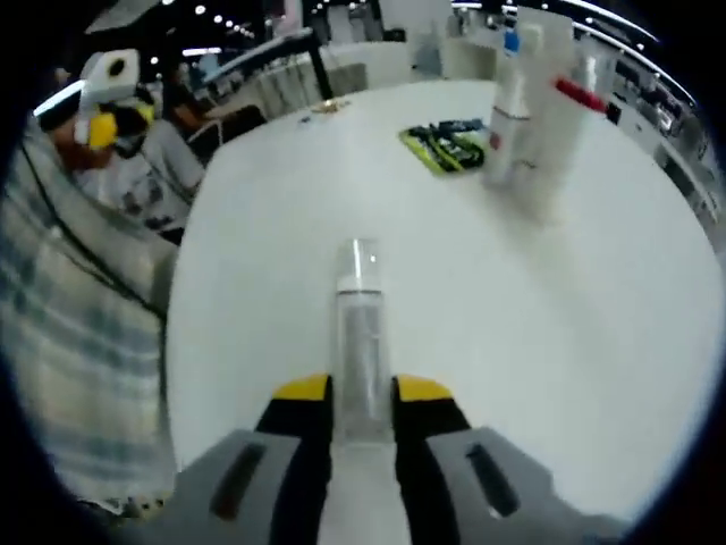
Input: Check which of the spot at pixel (x=203, y=379) and the spot at pixel (x=521, y=338) is farther from the camera.
Output: The spot at pixel (x=203, y=379)
Input: From the viewpoint of this shot, is the spot at pixel (x=346, y=463) under 10 inches away?
Output: Yes
Input: Which one's nearer, the spot at pixel (x=440, y=126) or the spot at pixel (x=252, y=270)?
Output: The spot at pixel (x=252, y=270)
